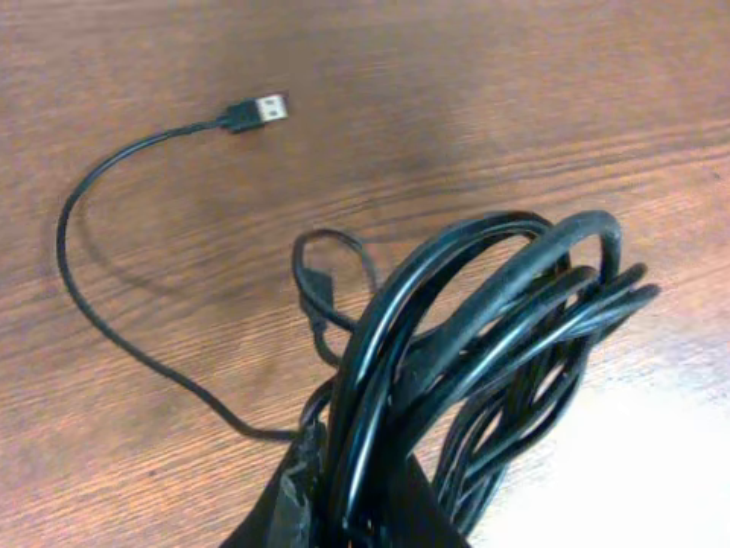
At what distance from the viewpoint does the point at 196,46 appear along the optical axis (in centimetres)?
26.9

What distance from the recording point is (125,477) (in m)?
0.206

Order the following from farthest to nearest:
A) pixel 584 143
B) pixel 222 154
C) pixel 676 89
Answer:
pixel 676 89, pixel 584 143, pixel 222 154

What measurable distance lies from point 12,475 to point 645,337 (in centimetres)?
32.4

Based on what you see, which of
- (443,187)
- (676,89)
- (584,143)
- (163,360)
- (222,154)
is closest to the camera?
(163,360)

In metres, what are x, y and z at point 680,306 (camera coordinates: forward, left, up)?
(0.301, -0.194, -0.020)

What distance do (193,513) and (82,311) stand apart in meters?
0.101

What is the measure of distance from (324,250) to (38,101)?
0.519 feet

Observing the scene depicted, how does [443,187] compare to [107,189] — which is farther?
[443,187]

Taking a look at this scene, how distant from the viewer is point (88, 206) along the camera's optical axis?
0.762 ft

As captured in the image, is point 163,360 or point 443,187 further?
point 443,187

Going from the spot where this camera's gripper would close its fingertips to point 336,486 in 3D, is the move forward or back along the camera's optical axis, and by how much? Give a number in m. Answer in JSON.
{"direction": "back", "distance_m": 0.018}

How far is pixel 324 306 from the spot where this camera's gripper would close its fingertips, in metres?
0.150

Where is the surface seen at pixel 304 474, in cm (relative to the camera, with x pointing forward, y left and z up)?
(7.1, 0.9, -2.9)

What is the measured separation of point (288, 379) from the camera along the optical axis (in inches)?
9.18

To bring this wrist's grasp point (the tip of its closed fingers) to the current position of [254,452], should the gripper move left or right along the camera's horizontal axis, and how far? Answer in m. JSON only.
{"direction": "left", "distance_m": 0.048}

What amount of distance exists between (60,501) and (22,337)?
0.232 feet

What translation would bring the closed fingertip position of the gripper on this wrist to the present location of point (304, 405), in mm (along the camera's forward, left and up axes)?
(119, 25, -23)

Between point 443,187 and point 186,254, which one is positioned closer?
point 186,254

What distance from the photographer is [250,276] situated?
24.2cm

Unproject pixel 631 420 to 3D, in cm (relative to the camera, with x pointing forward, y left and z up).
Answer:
(27.2, -14.8, -8.1)

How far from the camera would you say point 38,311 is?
0.215 metres

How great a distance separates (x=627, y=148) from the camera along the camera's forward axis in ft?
1.067

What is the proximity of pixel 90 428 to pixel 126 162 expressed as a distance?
0.412 ft

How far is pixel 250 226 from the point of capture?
0.816 feet

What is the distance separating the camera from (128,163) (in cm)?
24.2

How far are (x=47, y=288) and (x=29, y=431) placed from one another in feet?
0.200
